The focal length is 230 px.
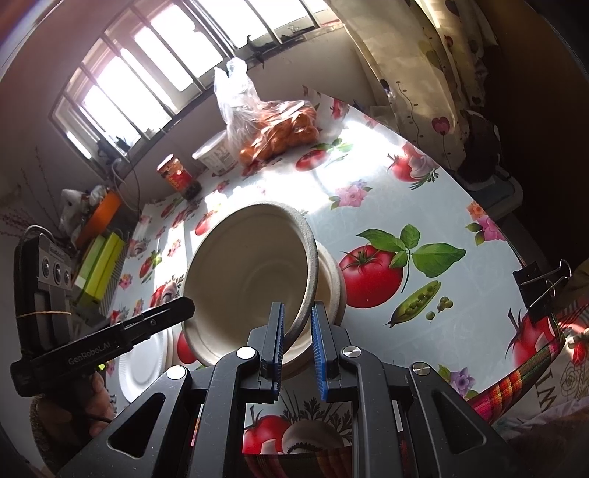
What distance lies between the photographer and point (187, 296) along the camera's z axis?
0.179m

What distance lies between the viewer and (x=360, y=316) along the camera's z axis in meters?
0.188

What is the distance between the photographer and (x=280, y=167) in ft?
1.387

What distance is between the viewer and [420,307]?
0.537 feet

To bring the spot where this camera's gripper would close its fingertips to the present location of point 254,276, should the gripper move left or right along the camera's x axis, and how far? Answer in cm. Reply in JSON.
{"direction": "left", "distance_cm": 3.7}

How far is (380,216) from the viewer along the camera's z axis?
0.785ft

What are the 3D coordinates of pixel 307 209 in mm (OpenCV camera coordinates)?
(19, -56, 308)

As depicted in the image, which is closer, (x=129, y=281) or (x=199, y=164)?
(x=129, y=281)

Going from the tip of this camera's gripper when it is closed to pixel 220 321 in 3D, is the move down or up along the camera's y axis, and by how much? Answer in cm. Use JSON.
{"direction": "down", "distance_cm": 2.6}

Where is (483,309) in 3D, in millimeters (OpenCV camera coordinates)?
(153, 49, 131)

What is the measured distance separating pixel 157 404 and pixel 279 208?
0.144 meters

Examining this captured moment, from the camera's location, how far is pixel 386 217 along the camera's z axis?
0.771 ft

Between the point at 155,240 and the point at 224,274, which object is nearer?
the point at 224,274

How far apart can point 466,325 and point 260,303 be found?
0.576ft

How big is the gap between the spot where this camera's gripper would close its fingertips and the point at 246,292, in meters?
0.085

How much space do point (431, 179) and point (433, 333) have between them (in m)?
0.175

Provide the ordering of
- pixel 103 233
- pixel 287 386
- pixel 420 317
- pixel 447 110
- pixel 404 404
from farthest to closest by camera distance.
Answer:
1. pixel 103 233
2. pixel 447 110
3. pixel 287 386
4. pixel 420 317
5. pixel 404 404

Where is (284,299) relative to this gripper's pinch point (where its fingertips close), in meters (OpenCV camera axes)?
(-0.009, 0.004, 0.053)

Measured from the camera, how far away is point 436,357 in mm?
134

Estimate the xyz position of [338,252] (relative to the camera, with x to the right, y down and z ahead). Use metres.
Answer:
(0.048, 0.003, 0.242)

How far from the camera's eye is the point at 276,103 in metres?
0.479

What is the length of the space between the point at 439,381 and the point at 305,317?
0.243 feet

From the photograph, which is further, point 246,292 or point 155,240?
point 155,240

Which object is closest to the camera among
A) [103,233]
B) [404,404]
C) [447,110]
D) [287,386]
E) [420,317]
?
[404,404]

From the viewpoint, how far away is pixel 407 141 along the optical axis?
0.844ft

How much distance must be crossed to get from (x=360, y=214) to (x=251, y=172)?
312 mm

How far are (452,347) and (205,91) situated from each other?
837 millimetres
